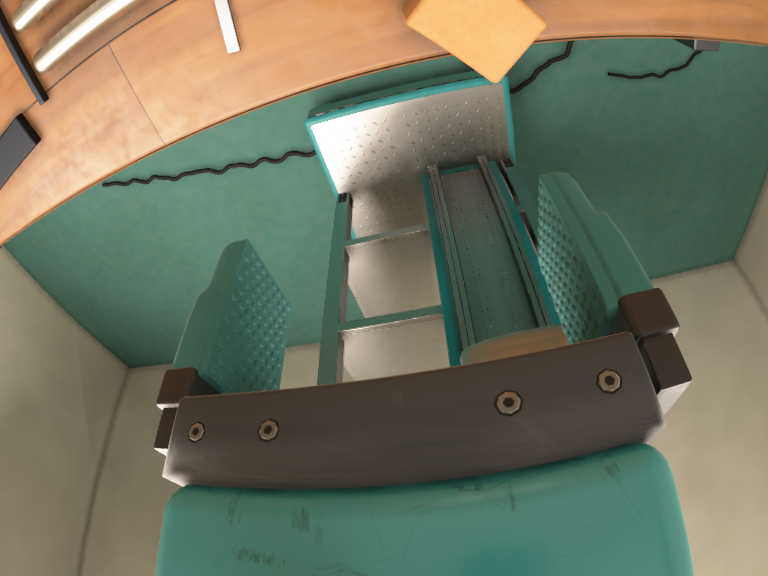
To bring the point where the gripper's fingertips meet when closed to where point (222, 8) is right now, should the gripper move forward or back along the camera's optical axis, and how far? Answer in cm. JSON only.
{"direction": "forward", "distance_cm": 13.9}

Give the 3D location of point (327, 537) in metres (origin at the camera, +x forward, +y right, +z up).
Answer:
(0.051, -0.009, -0.038)

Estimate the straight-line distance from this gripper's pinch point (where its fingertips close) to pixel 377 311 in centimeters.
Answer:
103.8

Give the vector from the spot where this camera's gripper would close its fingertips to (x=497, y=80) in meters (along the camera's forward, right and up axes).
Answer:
(0.143, 0.085, 0.152)

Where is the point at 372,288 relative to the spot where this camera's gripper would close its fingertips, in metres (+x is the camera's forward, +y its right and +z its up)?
(0.958, -0.037, -0.015)

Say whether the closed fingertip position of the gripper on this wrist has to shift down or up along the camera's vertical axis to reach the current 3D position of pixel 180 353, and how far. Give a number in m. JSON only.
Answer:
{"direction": "down", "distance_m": 0.031}

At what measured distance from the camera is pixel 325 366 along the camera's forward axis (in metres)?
0.75

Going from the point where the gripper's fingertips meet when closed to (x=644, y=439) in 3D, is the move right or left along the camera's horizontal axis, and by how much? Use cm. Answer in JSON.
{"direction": "right", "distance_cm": 3.8}

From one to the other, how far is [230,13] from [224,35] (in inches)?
0.89

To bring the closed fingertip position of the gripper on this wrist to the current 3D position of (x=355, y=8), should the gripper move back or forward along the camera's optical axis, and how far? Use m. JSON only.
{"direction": "forward", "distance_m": 0.153}

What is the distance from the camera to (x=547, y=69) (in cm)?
97.0

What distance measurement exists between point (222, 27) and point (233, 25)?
1.1cm

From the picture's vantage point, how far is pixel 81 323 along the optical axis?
6.104 ft

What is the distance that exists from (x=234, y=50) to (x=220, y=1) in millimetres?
51

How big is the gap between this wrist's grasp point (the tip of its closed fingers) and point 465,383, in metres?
0.07

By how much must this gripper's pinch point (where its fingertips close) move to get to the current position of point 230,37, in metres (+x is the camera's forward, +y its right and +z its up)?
(0.161, -0.147, 0.218)

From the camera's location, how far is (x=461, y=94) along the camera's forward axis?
0.92 meters

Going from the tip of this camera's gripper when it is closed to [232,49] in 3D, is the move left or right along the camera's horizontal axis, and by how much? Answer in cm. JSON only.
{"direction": "left", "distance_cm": 14.7}

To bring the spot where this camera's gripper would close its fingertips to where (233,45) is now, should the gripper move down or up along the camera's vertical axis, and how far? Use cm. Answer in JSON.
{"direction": "up", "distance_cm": 21.2}

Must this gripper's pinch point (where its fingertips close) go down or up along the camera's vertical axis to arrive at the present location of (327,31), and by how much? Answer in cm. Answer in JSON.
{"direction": "up", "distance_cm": 21.8}
